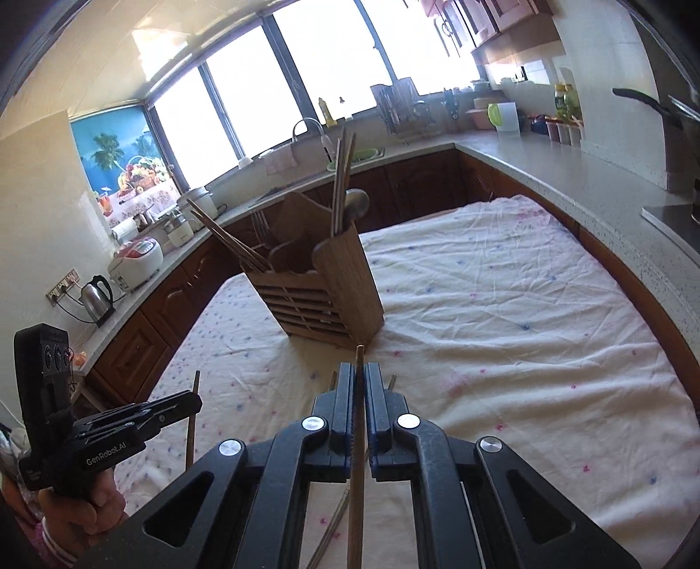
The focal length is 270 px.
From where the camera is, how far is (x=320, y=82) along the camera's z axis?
1436mm

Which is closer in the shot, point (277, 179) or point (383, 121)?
point (383, 121)

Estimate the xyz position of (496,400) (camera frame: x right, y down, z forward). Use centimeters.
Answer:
(12.3, 8.8, 20.2)

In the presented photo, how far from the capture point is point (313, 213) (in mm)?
293

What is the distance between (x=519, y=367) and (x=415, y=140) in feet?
4.86

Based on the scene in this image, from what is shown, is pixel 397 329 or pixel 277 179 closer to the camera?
pixel 397 329

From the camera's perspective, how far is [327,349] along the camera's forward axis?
33.6 cm

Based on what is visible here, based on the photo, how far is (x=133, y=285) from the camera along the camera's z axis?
40.62 inches

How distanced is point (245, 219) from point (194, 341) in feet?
3.56

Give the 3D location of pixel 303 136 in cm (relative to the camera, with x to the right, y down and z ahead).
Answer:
(-35.6, -111.7, 156.7)

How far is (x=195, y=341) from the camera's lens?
0.48 metres

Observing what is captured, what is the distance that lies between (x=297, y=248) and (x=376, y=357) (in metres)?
0.15

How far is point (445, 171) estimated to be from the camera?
3.663 feet

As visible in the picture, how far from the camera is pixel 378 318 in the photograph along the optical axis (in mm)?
331

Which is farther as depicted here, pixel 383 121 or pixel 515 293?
pixel 383 121

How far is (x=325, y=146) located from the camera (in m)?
1.46

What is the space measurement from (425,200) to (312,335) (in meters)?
1.10

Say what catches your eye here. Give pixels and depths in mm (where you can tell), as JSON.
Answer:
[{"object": "kettle", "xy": [99, 298]}, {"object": "spoon", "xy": [357, 205], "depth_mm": 263}]
